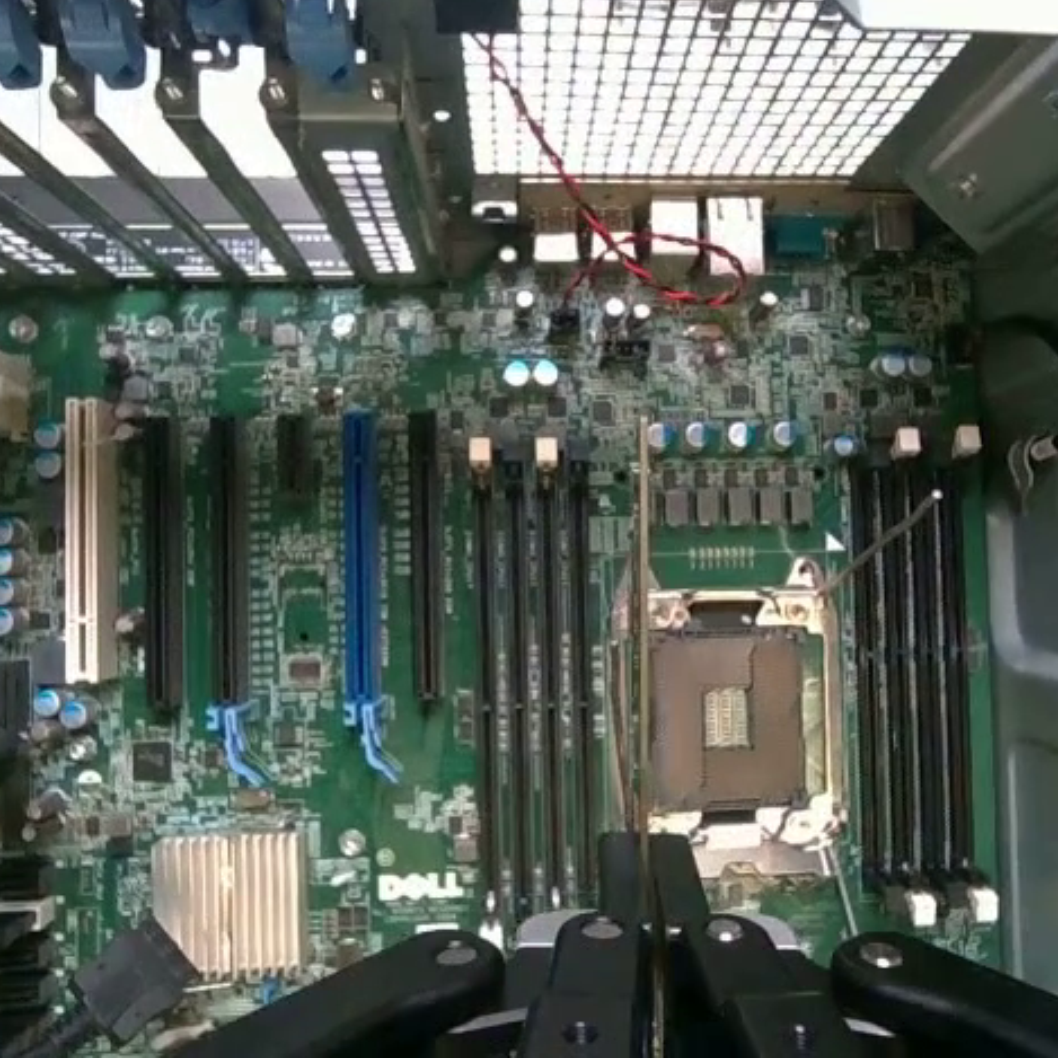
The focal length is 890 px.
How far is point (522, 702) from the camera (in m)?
0.28
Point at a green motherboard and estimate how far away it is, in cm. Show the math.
Pixel: (377, 504)
Edge pixels: (34, 675), (985, 624)
Apparent size = √((985 - 34)² + (675 - 624)²) = 952 px
Physical size ≈ 30.8 cm
Distance = focal length · physical size / apparent size = 890 · 30.8 / 952 = 28.8 cm
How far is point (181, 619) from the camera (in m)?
0.28
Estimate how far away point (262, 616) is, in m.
0.28
